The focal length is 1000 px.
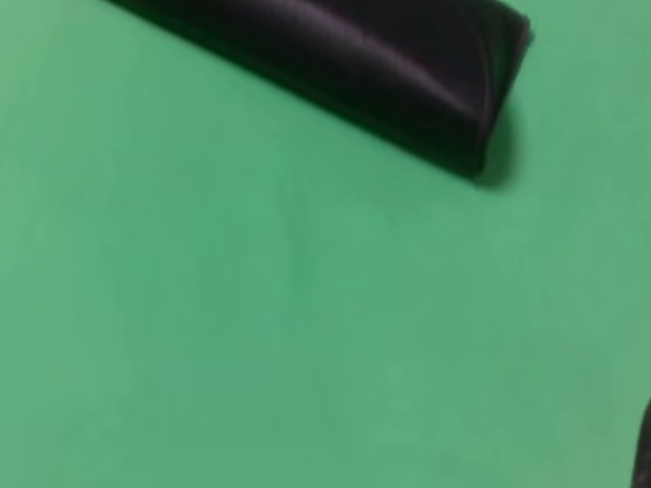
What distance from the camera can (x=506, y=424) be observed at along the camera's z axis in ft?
1.06

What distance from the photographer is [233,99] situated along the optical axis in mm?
354

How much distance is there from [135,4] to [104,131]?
0.05 metres

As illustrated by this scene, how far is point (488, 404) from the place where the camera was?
0.33m

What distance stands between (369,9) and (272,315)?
0.351ft

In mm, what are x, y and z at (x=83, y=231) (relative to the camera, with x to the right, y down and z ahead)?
(-81, -4, 331)

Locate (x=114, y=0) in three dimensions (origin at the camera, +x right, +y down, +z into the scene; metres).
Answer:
(-0.077, -0.088, 0.359)

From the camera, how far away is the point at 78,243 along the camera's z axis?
330 mm

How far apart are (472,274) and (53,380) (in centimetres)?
14.1

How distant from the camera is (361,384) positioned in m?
0.32

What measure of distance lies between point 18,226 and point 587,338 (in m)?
0.19

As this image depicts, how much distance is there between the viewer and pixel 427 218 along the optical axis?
34.5 centimetres

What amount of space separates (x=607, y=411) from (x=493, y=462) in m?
0.04

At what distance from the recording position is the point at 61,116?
1.132 ft

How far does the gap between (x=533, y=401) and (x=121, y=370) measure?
0.13 m

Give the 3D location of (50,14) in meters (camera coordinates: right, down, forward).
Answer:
(-0.100, -0.084, 0.359)

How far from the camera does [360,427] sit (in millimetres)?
319

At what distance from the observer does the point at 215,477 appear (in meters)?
0.31
